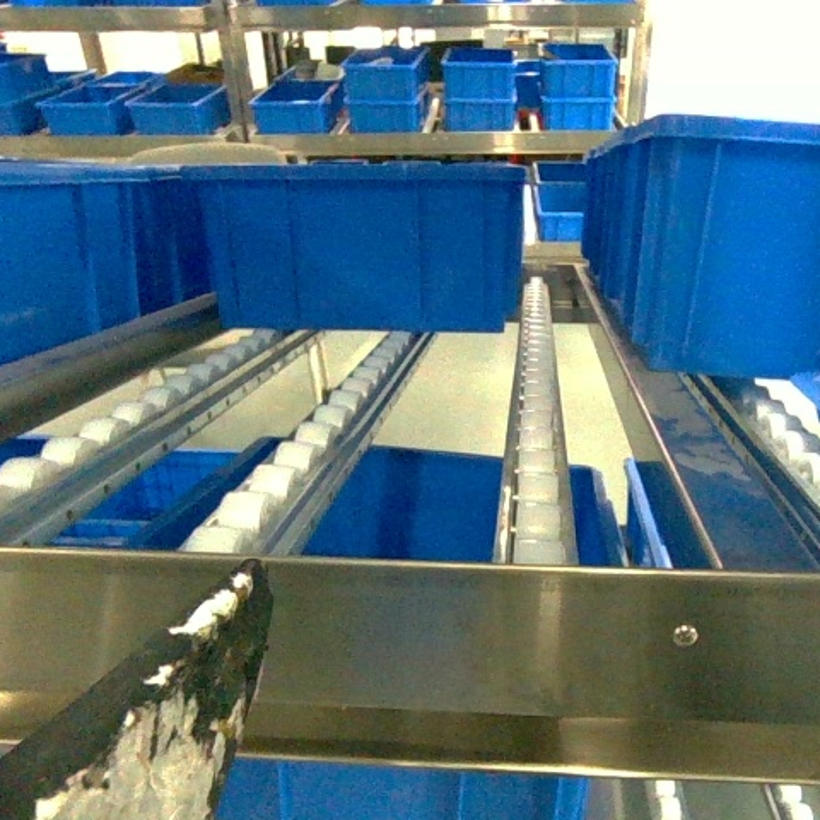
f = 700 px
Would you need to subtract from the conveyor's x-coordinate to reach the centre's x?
yes

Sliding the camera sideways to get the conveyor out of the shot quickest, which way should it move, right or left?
left

